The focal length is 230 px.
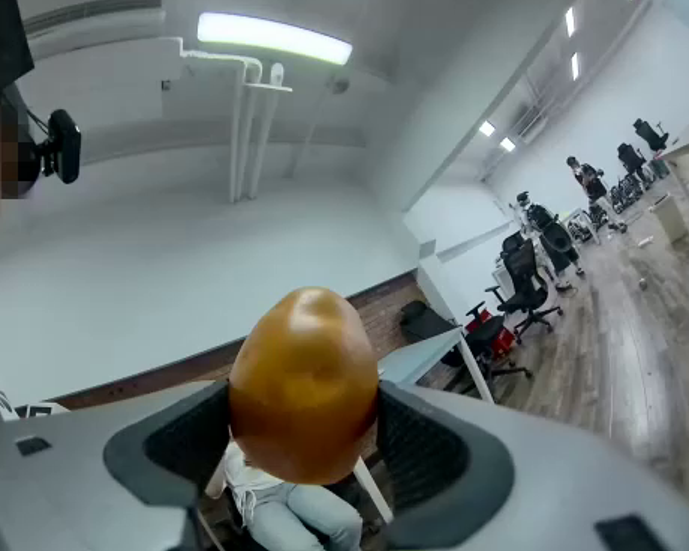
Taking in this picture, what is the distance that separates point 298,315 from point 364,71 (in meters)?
2.78

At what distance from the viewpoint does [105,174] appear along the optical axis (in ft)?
3.77

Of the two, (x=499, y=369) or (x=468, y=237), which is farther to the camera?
(x=468, y=237)

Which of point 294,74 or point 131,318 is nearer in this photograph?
point 131,318

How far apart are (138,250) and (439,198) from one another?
14.956 ft

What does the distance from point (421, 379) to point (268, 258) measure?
1.92m

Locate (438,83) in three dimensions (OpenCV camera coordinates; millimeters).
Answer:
(1055, -1974, 1912)

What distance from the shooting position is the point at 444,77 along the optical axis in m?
1.84

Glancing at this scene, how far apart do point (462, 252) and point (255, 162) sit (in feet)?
11.52

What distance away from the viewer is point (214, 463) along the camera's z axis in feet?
0.21

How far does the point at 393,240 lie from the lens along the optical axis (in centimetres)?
285.7

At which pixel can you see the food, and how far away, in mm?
(303, 385), 75 mm

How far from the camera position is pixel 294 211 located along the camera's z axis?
231.7cm

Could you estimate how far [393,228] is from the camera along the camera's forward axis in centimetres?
291.3

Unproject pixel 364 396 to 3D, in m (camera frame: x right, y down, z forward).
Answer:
(0.009, 0.047, 0.084)

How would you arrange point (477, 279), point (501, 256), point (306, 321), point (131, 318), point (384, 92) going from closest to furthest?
point (306, 321) < point (131, 318) < point (384, 92) < point (477, 279) < point (501, 256)

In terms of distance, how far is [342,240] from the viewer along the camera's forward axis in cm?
244.1

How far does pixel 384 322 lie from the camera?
2.33 m
